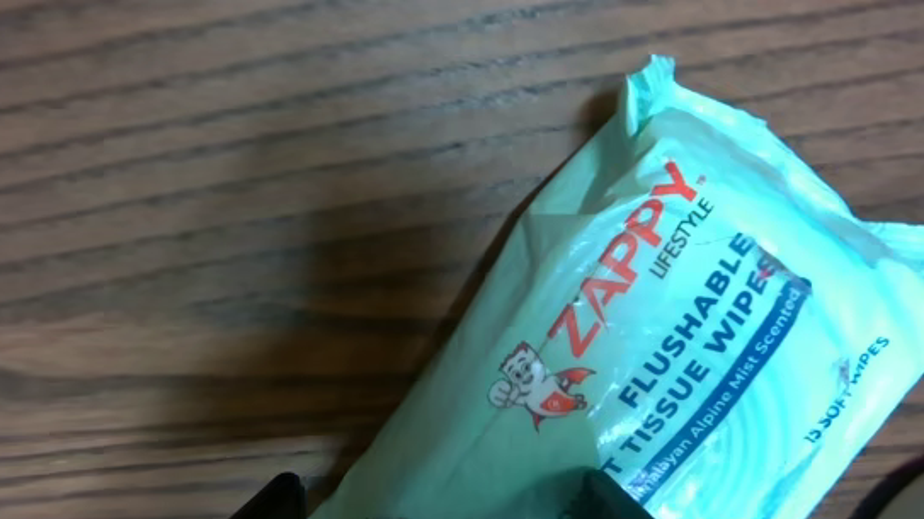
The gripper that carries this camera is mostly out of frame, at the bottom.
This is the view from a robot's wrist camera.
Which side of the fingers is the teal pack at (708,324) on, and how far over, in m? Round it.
right 0.04 meters
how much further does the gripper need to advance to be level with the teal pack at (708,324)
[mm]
about 7 millimeters
